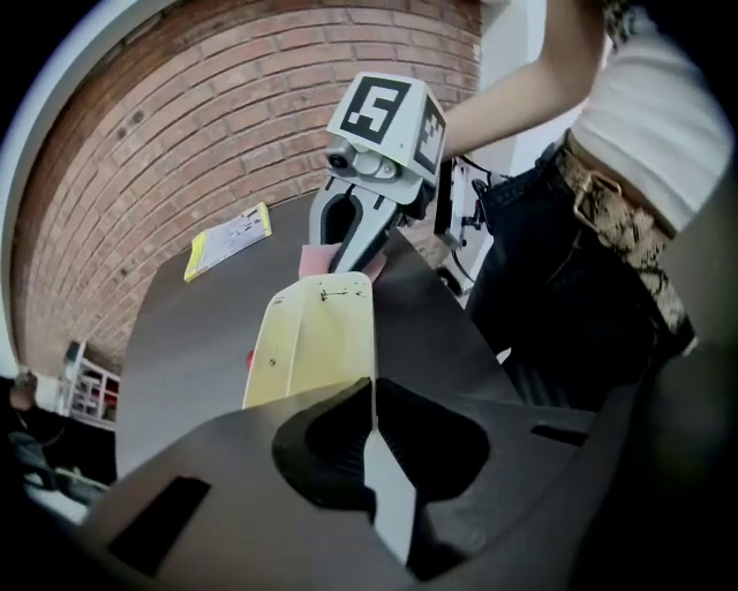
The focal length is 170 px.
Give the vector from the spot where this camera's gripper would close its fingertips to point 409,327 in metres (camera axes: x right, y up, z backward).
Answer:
(0.042, 0.009, -0.108)

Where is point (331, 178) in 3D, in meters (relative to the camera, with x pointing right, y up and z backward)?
(-0.041, 0.120, -0.161)

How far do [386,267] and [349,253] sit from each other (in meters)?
0.128

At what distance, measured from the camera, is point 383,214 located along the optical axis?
5.64 inches

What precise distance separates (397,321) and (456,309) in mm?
83

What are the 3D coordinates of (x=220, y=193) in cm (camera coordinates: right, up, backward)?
(-45.1, 29.9, -38.3)

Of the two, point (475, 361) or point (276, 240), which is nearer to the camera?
point (475, 361)

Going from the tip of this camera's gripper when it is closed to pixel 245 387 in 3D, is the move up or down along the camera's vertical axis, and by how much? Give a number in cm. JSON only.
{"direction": "down", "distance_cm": 7.3}

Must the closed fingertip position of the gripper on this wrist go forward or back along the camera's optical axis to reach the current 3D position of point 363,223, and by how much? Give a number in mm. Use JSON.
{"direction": "forward", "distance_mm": 41}

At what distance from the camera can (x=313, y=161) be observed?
17.17 inches

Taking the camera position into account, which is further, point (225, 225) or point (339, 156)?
point (225, 225)

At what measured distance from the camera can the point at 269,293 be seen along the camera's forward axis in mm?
275

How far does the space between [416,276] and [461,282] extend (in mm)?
874

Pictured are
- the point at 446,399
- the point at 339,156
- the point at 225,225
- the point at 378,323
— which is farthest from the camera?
the point at 225,225

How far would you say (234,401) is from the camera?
0.576 feet

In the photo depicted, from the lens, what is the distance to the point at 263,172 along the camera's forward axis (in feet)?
1.317

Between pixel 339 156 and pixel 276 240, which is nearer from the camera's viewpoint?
pixel 339 156

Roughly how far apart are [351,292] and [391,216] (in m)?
0.074

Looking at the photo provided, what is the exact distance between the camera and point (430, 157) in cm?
11.7

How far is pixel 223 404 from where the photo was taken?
0.564 feet

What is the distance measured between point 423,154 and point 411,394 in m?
0.160

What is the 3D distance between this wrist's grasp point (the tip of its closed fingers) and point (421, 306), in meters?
0.142

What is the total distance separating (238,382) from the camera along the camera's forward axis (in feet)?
0.626

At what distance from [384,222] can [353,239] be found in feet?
0.107

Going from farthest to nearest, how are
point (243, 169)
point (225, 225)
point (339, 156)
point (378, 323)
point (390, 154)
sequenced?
point (225, 225) > point (243, 169) > point (378, 323) > point (339, 156) > point (390, 154)

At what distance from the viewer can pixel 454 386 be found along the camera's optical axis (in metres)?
0.172

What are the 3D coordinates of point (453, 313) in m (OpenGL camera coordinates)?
(0.111, -0.028, -0.221)
